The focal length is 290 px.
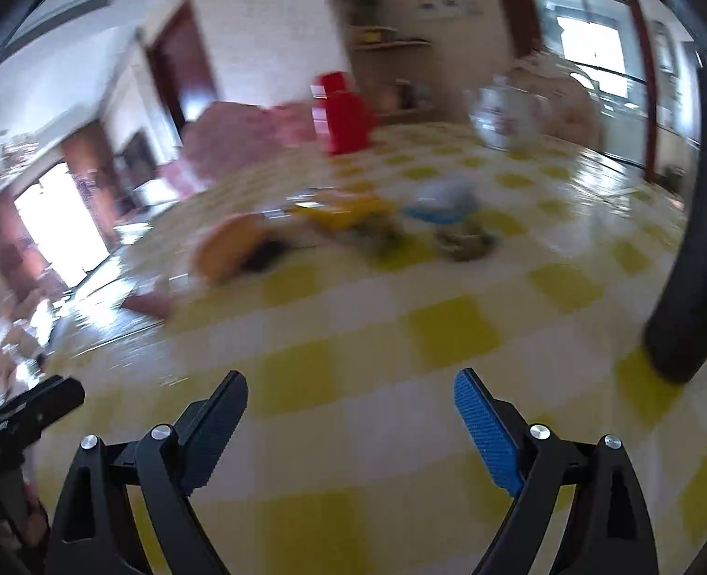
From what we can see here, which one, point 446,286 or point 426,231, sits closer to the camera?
point 446,286

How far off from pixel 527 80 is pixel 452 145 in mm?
865

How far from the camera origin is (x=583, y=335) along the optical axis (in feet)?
0.495

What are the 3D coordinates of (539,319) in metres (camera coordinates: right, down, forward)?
(0.134, 0.022, 0.174)

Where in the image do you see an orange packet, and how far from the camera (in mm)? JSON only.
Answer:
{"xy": [230, 248], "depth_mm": 302}

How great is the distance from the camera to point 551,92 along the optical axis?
2.560 ft

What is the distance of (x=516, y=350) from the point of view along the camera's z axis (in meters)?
0.161

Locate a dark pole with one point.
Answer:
(692,276)

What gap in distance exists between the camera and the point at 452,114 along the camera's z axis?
122.0cm

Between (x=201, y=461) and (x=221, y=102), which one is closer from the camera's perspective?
(x=201, y=461)

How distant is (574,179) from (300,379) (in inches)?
19.68

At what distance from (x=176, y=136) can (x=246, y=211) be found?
2457 mm

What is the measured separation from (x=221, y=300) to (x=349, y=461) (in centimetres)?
22.1

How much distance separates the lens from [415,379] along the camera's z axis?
0.166 metres

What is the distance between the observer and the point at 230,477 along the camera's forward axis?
0.437 ft

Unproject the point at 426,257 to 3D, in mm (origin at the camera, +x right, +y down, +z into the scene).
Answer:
(68, -29, 261)

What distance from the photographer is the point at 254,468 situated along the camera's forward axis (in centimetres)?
13.7

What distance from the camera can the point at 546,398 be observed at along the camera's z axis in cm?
12.9

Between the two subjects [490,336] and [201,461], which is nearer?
[201,461]
